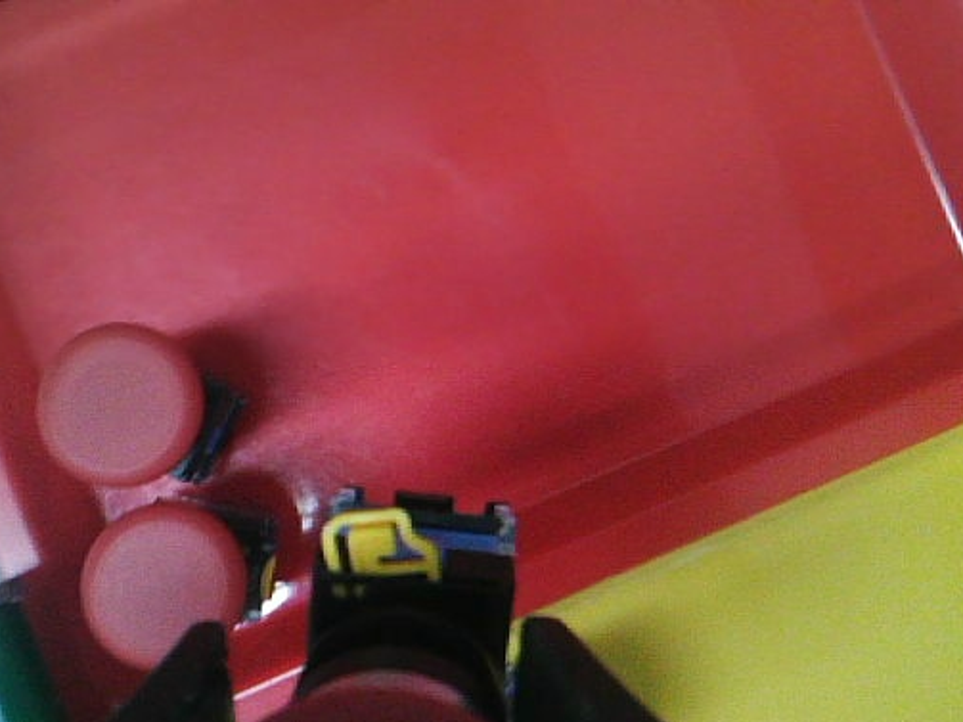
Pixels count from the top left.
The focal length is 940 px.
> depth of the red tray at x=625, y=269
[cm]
Approx. 30.0 centimetres
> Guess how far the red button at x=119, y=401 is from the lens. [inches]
Approx. 8.8 inches
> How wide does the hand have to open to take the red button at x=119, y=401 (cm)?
Approx. 3.9 centimetres
